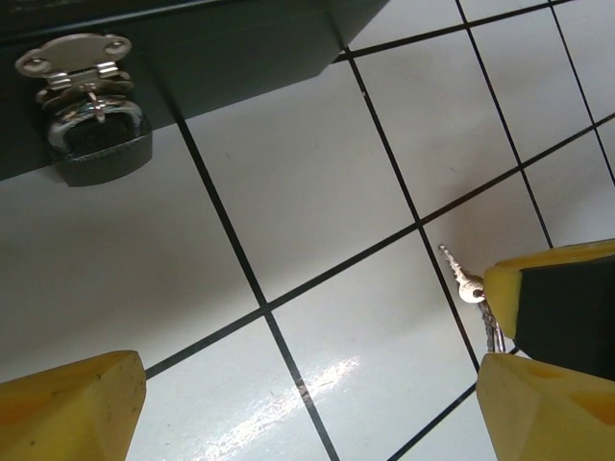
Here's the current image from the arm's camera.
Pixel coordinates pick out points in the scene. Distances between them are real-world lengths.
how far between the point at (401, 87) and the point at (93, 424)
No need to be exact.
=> Approximately 0.21 m.
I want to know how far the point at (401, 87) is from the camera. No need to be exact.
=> Approximately 0.22 m.
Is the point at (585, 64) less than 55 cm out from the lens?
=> yes
